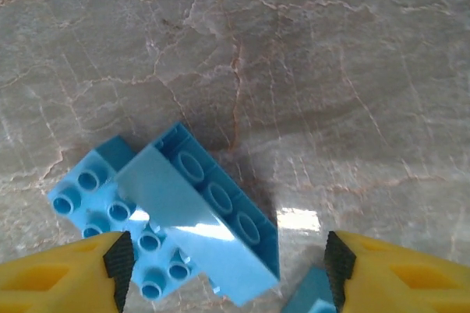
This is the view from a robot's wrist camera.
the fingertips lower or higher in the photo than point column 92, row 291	higher
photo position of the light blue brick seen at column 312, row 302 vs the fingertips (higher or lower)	lower
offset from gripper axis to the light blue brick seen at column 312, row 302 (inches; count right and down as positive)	[+1.3, +1.7]
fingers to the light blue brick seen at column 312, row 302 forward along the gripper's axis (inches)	0.4
